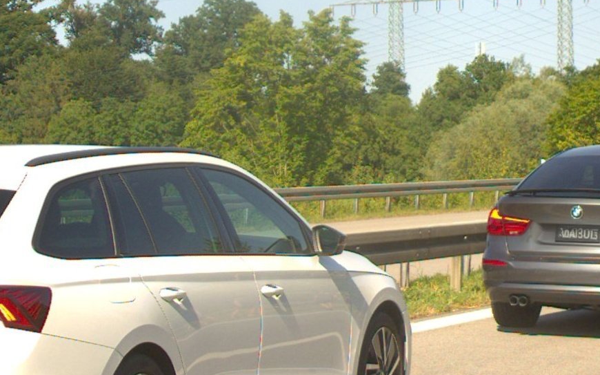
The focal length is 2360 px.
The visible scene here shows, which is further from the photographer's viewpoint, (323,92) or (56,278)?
(323,92)

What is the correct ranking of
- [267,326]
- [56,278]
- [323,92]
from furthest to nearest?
[323,92], [267,326], [56,278]

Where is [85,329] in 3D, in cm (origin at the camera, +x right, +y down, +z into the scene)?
(-80, 53, 883)

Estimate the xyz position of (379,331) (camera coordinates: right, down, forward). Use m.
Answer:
(0.39, 0.69, 11.41)

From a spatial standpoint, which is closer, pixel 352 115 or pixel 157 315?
pixel 157 315

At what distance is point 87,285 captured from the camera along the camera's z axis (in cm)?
895

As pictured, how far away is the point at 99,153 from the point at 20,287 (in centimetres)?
154

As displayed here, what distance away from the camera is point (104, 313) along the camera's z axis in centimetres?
892

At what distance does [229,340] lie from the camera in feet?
32.4

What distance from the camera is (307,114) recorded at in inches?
2985

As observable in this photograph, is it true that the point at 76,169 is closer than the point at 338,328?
Yes

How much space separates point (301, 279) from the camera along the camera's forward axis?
1057cm

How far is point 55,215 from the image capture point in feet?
29.6

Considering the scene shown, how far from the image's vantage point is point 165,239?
9646 millimetres

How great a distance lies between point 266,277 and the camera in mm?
10263

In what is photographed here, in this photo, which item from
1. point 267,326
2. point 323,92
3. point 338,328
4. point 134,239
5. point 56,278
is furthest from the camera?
point 323,92

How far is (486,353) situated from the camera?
54.8 feet

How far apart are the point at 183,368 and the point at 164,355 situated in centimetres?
10

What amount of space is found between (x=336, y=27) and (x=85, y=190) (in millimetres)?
66679

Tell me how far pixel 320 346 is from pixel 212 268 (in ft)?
3.87

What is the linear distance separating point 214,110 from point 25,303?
70049mm

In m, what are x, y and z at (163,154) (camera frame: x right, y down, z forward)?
(-0.60, -0.15, 10.31)

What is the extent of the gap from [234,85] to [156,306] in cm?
6861
